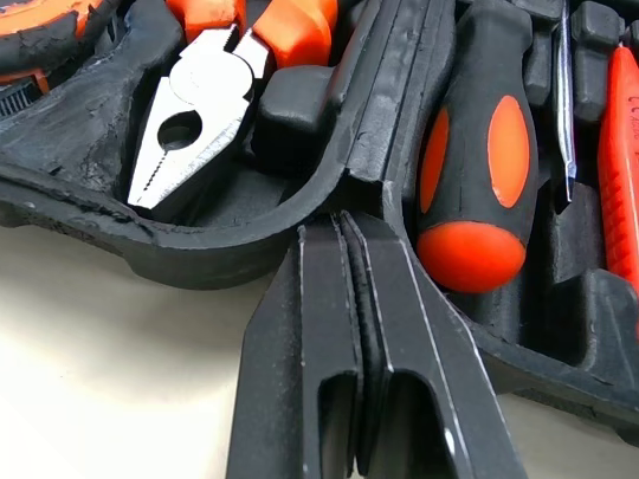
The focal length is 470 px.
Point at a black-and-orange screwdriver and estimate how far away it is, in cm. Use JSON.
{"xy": [479, 174], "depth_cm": 9.8}
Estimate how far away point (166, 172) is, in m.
0.097
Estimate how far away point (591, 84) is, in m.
0.138
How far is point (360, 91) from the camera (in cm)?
10.8
